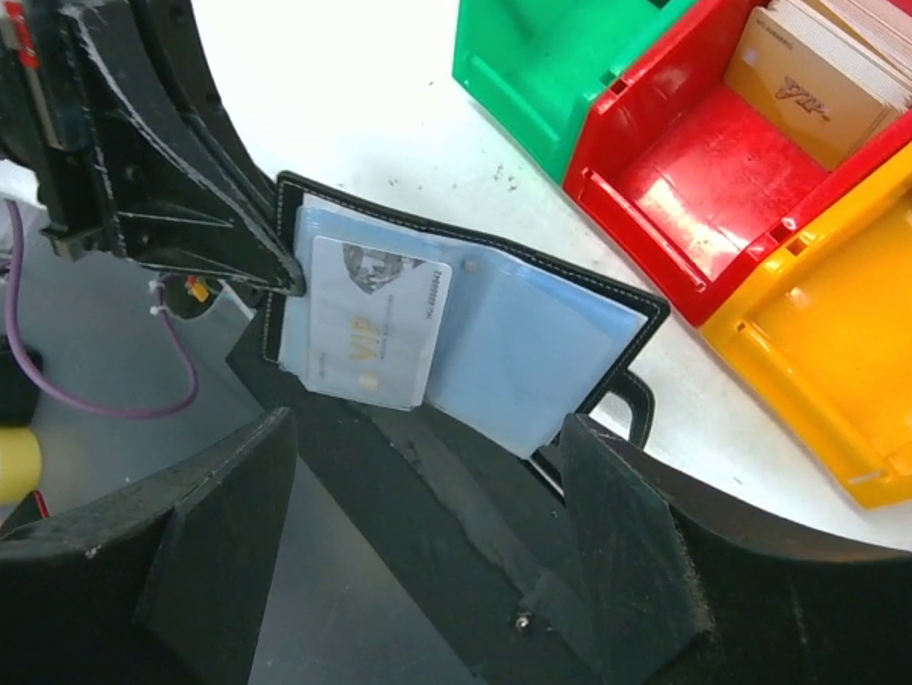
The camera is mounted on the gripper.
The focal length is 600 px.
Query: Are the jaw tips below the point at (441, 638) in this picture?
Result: no
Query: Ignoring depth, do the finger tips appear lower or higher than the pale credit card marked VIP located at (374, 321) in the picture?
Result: lower
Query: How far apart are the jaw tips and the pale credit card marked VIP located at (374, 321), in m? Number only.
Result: 0.105
